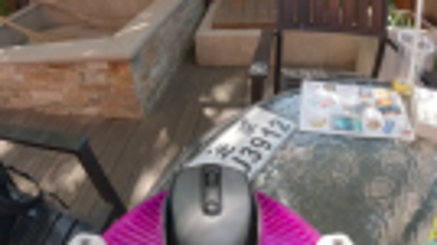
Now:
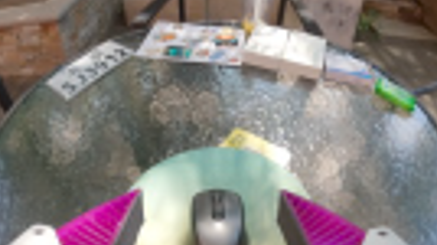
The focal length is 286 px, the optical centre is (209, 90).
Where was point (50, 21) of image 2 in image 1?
[121, 59]
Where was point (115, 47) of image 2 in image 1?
[267, 116]
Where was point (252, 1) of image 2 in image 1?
[411, 61]
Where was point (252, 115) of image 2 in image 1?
out of view
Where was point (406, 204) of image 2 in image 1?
out of view
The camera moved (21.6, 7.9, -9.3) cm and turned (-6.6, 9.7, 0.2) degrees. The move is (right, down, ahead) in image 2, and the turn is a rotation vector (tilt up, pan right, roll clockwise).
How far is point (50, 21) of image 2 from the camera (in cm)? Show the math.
In image 1: (121, 59)
Lens distortion: too large to triangulate
Estimated depth ~ 146.1 cm
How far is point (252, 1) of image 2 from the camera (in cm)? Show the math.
In image 1: (411, 61)
Lens distortion: too large to triangulate
Estimated depth ~ 58.9 cm
